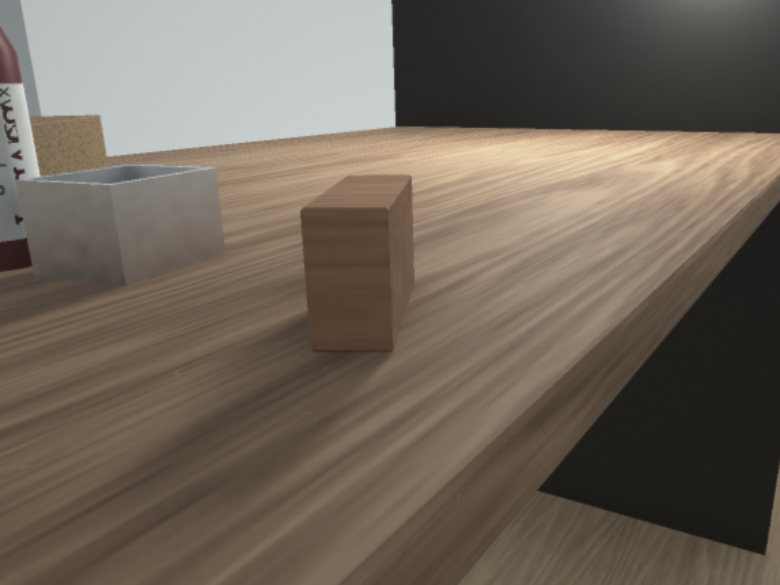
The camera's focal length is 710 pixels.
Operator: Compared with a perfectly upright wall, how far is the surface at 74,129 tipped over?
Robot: 0°
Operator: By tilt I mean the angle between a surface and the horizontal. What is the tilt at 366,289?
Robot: 90°
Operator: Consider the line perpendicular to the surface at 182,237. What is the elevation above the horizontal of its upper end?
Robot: 0°
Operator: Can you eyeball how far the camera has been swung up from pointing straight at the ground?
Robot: 74°
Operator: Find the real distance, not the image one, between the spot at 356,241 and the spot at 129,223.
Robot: 15.1 cm
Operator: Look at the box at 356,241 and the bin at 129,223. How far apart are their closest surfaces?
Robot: 9.7 cm
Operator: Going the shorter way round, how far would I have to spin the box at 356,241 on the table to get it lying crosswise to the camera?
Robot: 83°
